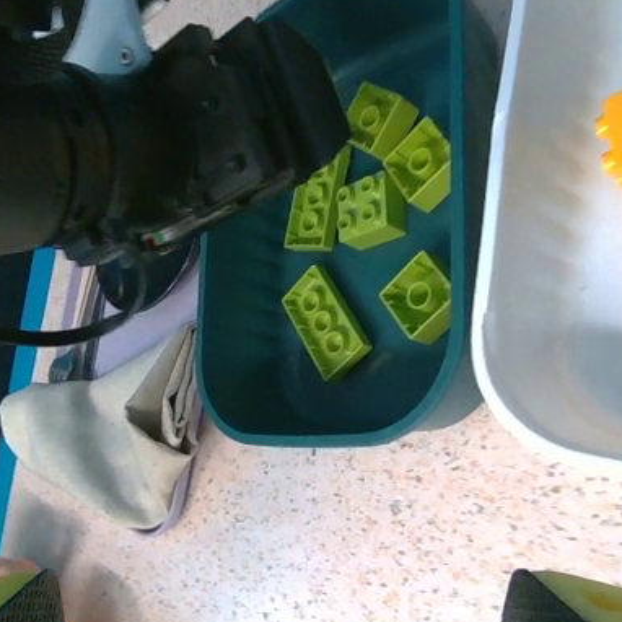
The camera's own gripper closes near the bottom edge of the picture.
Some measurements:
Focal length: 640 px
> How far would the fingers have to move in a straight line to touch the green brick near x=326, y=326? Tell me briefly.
Something like 11.0 inches.
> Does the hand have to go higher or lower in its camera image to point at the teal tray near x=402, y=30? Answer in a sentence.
Go up to aim at the teal tray.
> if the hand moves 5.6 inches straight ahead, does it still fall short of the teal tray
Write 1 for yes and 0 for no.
1
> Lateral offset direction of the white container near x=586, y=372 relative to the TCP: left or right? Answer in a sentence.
I'm going with right.
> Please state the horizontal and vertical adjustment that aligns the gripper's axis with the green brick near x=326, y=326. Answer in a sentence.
The in-plane displacement from the gripper axis to the green brick near x=326, y=326 amounts to 1.1 inches to the right and 2.7 inches down.
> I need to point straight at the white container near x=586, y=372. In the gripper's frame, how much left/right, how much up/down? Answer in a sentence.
The gripper should go 5.2 inches to the right and 1.9 inches down.
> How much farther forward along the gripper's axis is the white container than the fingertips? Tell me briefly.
About 6.8 inches.
